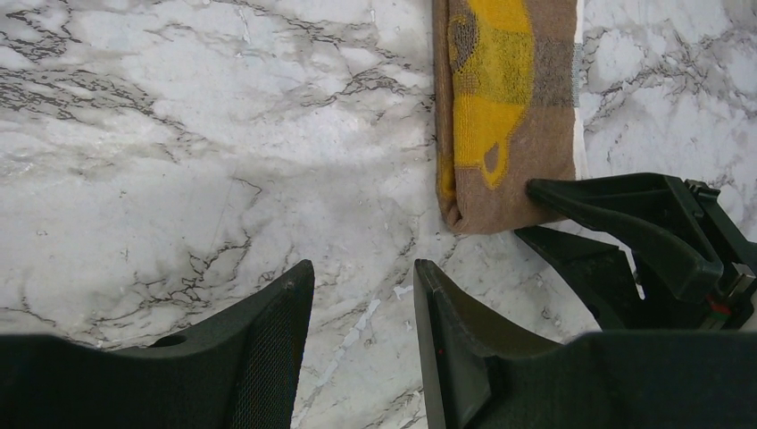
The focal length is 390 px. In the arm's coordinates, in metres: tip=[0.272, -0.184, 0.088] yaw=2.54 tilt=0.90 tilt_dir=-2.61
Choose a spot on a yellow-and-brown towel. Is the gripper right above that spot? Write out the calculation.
Yellow-and-brown towel: pixel (505, 40)
Spot straight below the gripper: (302, 242)
Gap right in the image ~ 0.130 m
Gap up in the image ~ 0.125 m
Image right, in the arm's axes = (cos(yaw), sin(yaw)) = (cos(2.54), sin(2.54)) = (-0.824, 0.566)
Image up, in the arm's axes = (-sin(yaw), cos(yaw)) = (-0.566, -0.824)
Move = gap right * image right + gap up * image up = 0.130 * (-0.824, 0.566) + 0.125 * (-0.566, -0.824) = (-0.178, -0.029) m
New position = tip + move = (0.272, -0.184) + (-0.178, -0.029) = (0.094, -0.213) m
Length of the move = sqrt((-0.178)**2 + (-0.029)**2) = 0.180 m
Lined up (within 0.02 m)? 0.180 >= 0.02, so no
